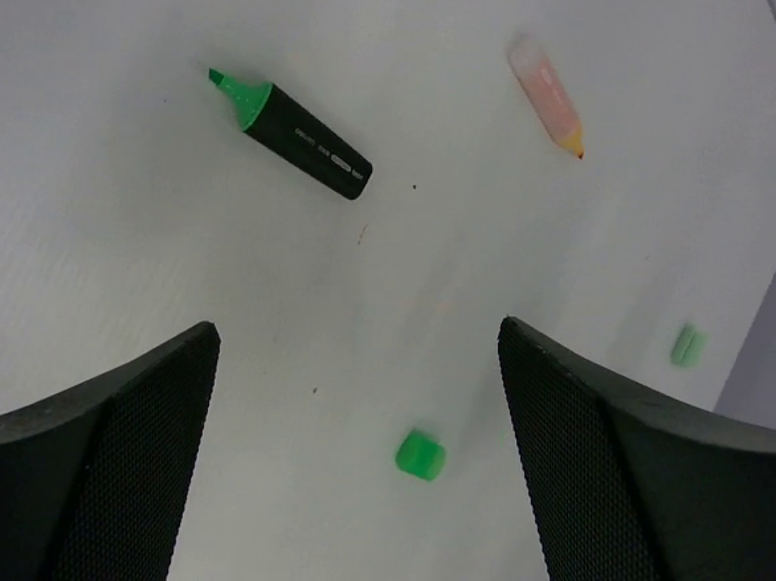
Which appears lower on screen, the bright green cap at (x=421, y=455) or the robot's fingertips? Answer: the bright green cap at (x=421, y=455)
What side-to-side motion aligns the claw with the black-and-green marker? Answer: left by 4 cm
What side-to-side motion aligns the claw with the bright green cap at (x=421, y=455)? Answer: right by 4 cm
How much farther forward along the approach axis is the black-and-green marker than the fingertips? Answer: 13 cm
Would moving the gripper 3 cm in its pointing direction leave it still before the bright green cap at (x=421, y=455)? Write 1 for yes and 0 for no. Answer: 1
